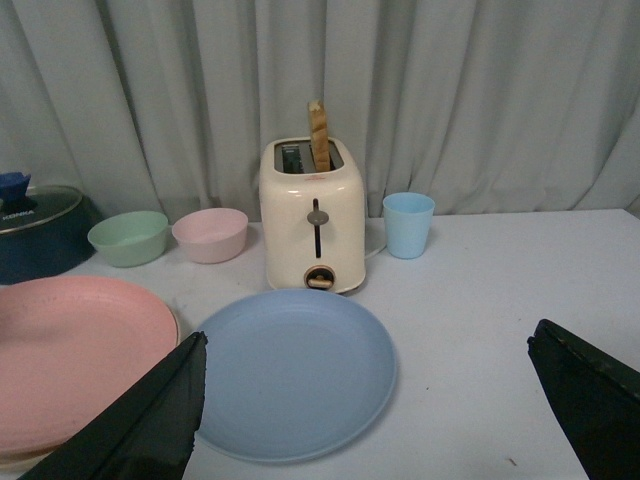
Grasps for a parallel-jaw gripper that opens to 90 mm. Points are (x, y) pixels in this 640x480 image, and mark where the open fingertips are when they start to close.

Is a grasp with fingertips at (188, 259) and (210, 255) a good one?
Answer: No

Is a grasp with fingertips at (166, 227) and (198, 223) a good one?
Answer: No

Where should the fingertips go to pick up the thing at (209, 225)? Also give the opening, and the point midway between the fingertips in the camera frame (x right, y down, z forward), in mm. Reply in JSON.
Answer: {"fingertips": [[164, 246], [199, 241]], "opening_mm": 54, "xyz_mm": [-223, -2, 643]}

